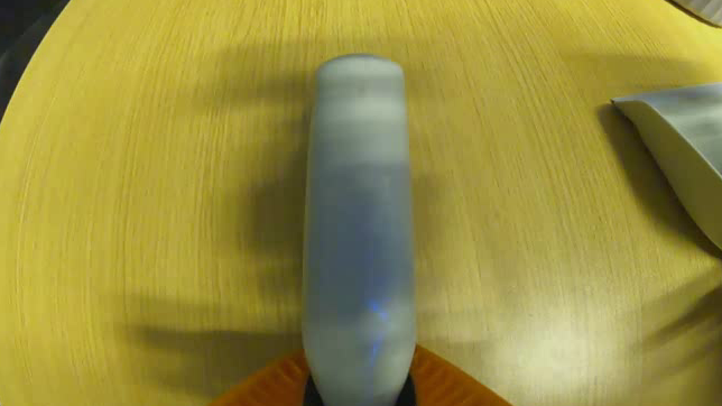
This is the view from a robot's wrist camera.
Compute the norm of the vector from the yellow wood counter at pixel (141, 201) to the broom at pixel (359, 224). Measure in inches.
5.5 inches
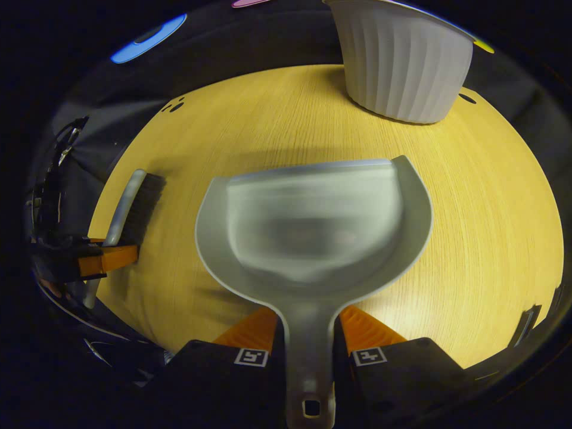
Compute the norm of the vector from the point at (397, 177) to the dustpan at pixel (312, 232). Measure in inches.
3.8 inches
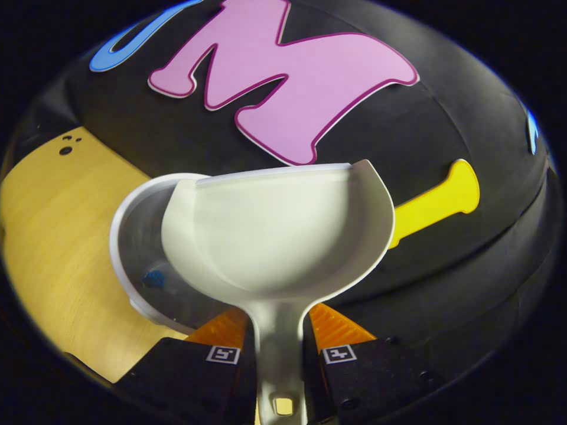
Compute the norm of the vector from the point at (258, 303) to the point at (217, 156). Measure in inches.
10.9 inches
